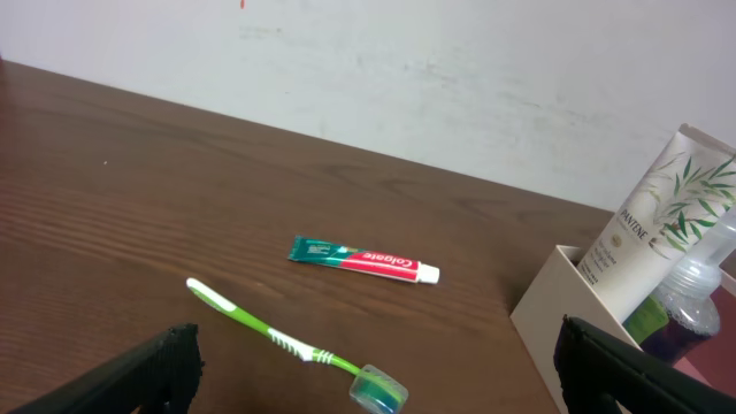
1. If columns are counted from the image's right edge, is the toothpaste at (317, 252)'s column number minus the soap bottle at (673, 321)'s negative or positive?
positive
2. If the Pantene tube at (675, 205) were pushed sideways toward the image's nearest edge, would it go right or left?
right
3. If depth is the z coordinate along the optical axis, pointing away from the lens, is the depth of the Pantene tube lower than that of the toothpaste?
yes
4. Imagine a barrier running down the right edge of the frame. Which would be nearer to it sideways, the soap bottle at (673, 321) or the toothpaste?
the soap bottle
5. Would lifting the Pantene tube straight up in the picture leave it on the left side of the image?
no
